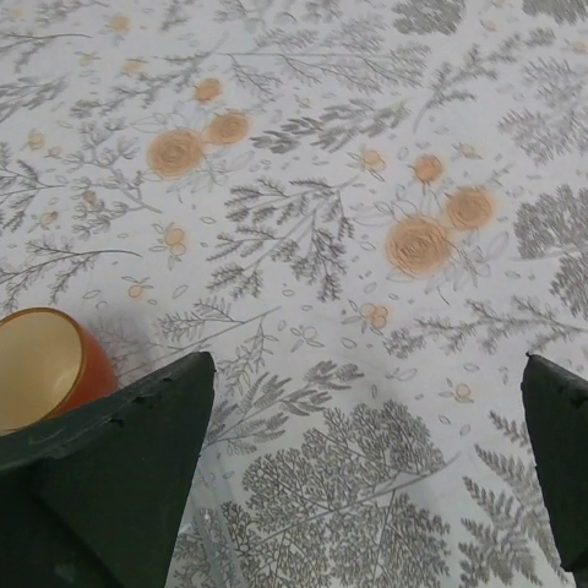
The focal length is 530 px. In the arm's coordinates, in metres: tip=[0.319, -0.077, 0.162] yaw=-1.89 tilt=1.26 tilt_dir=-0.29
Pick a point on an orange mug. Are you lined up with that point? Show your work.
Orange mug: pixel (38, 373)
Spot straight below the gripper: (387, 438)
Error right in the image ≈ -0.169 m
Error up in the image ≈ 0.024 m
Image right, in the arm's axes = (cos(yaw), sin(yaw)) = (cos(-1.89), sin(-1.89)) = (-0.314, -0.949)
Image up, in the arm's axes = (-sin(yaw), cos(yaw)) = (0.949, -0.314)
Move = error right × image right + error up × image up = -0.169 × (-0.314, -0.949) + 0.024 × (0.949, -0.314) = (0.076, 0.153) m
Target = tip + move = (0.319, -0.077) + (0.076, 0.153) = (0.395, 0.076) m
Distance to move = √(0.076² + 0.153²) = 0.171 m
Lined up (within 0.02 m)? 0.171 ≥ 0.02, so no
